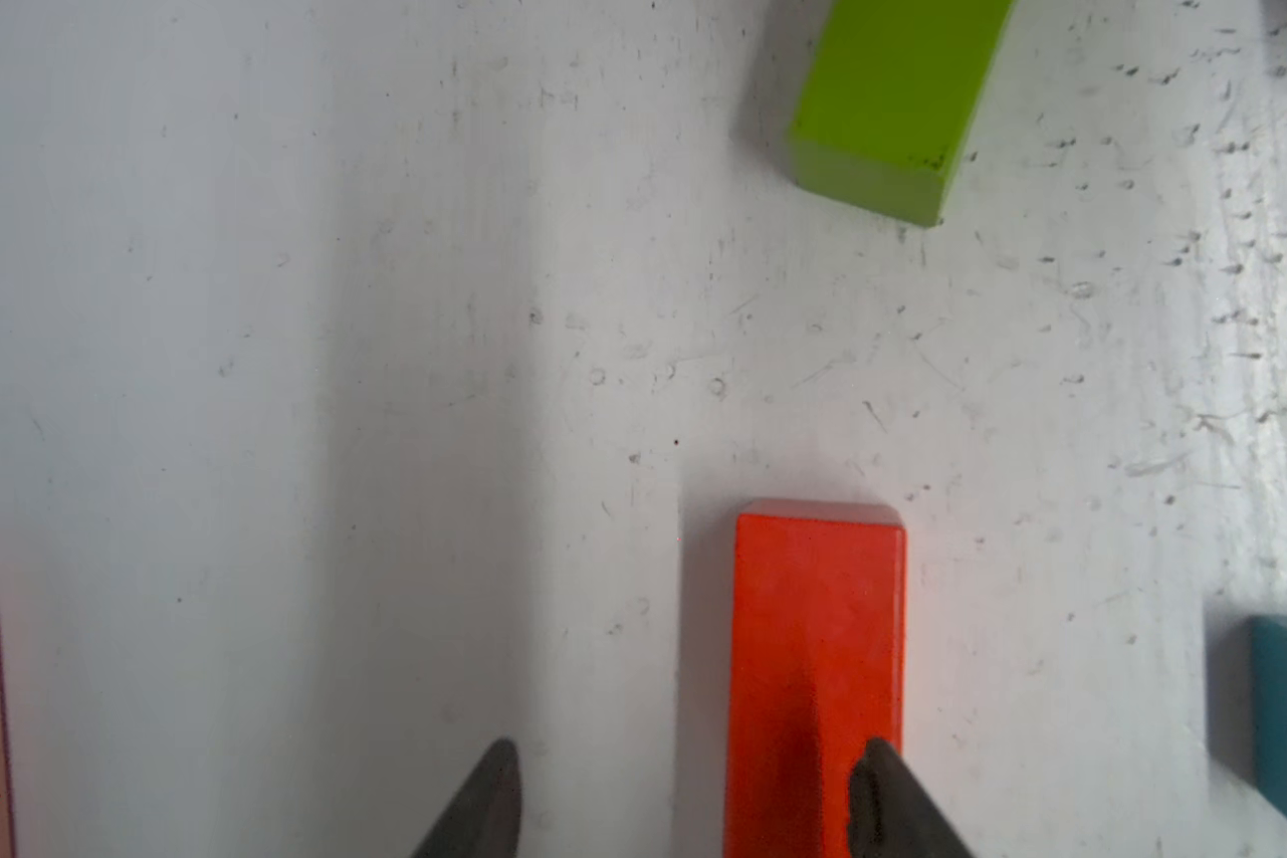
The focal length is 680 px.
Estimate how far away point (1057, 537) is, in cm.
13.2
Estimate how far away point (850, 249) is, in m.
0.15
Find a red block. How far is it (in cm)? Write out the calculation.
Pixel: (820, 555)
Edge pixels: (729, 701), (901, 708)
Apparent size = √((901 − 729)² + (708 − 701)²) = 172 px
Physical size ≈ 2.9 cm
Distance = focal length × physical size ÷ apparent size = 680 × 2.9 ÷ 172 = 11.5 cm
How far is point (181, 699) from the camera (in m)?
0.19
